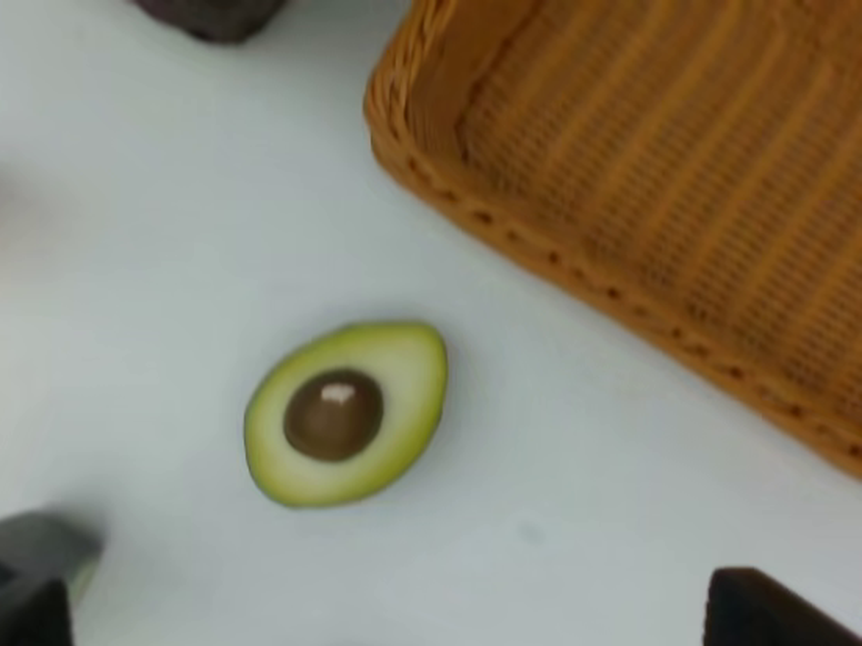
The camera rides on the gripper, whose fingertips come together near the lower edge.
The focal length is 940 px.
Query: Please give the horizontal and the vertical move that line up the jaws with the tan basket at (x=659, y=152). Measure in centimeters.
Result: right: 12.3 cm; up: 1.0 cm
